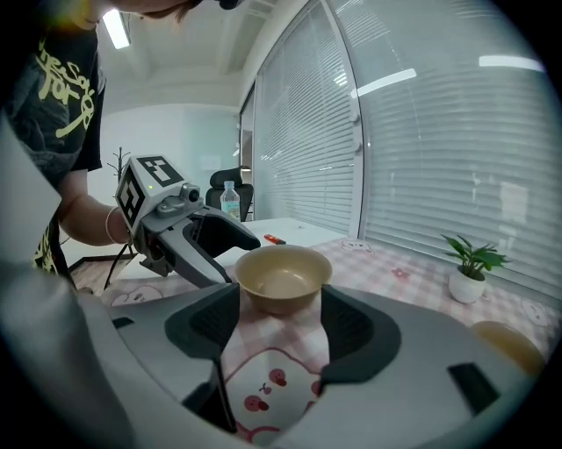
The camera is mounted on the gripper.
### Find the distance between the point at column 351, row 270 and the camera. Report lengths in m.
About 0.218 metres.

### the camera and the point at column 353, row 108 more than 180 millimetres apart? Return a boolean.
true

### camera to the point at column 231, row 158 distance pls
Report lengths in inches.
Around 74.2 inches.

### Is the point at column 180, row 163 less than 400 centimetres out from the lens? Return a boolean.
true

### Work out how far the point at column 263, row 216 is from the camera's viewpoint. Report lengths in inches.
43.8 inches or so.

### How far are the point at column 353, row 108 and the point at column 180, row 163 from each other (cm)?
The distance is about 216.0 centimetres.

